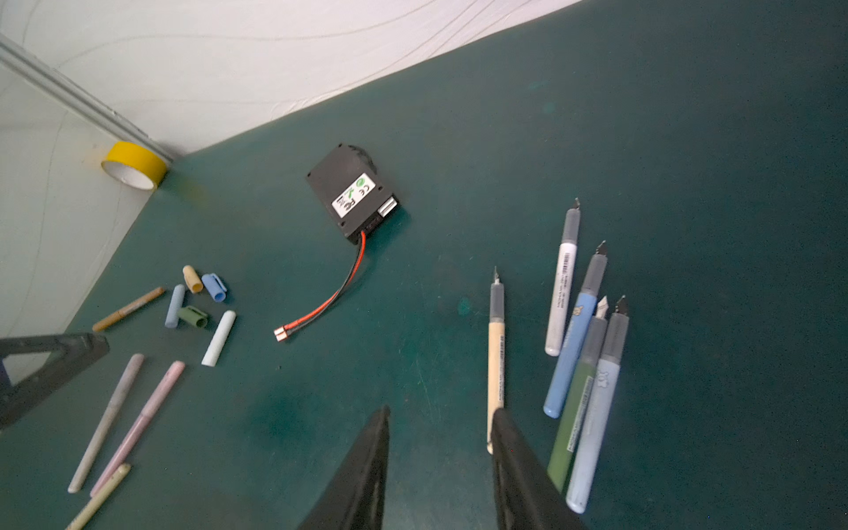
**Question:** Which is in closer range of the fingertips, the white pen seen at (x=566, y=256) or the pink pen seen at (x=175, y=370)? Use a full sentence.
**Answer:** For the white pen seen at (x=566, y=256) versus the pink pen seen at (x=175, y=370), the item nearer the tool tip is the white pen.

**Question:** How far to the side of the end effector does the blue cap seen at (x=210, y=280) lie? Use a full sentence.
**Answer:** The left-right offset of the blue cap seen at (x=210, y=280) with respect to the end effector is 30.4 cm to the left.

**Question:** Tell me the along-axis distance from the gripper's tips to the blue cap seen at (x=210, y=280). Use a full sentence.
**Answer:** The gripper's remaining advance to be level with the blue cap seen at (x=210, y=280) is 28.4 cm.

